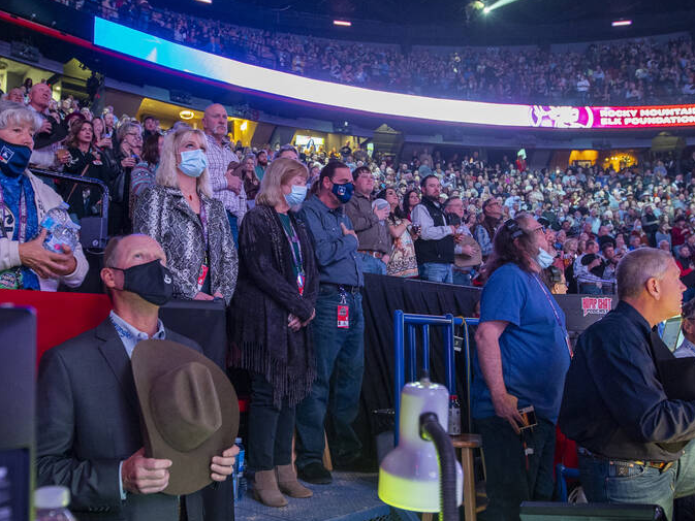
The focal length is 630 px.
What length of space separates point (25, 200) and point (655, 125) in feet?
82.5

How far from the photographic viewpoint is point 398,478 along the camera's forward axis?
1.11 metres

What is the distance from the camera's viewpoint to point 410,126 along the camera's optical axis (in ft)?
83.3

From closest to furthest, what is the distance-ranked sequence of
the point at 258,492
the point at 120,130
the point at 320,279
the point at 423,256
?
1. the point at 258,492
2. the point at 320,279
3. the point at 120,130
4. the point at 423,256

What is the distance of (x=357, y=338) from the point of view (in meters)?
4.09

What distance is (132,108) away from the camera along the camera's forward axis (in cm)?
1991

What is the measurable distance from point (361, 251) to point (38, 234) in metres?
3.71

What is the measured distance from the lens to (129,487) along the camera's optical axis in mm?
1766

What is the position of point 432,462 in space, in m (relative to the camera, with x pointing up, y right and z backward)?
(-0.35, 0.15, -1.11)

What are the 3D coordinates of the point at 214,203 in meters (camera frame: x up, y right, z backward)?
(0.32, -0.75, -3.47)

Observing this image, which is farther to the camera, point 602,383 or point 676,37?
point 676,37

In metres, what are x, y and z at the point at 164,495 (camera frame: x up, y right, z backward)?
(-0.74, -0.57, -1.97)

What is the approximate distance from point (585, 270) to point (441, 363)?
592 centimetres

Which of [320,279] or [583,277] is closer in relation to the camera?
[320,279]

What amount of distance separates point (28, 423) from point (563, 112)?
25.8m

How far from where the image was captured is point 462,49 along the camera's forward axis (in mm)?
26450

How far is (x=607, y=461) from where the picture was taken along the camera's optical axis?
2661 mm

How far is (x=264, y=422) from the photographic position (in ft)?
11.0

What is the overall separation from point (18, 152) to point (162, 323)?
0.91 meters

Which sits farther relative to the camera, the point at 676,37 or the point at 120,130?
the point at 676,37

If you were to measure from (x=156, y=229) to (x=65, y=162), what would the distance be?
7.94ft

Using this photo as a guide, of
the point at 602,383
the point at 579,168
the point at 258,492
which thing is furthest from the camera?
the point at 579,168

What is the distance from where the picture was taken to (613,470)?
264 centimetres
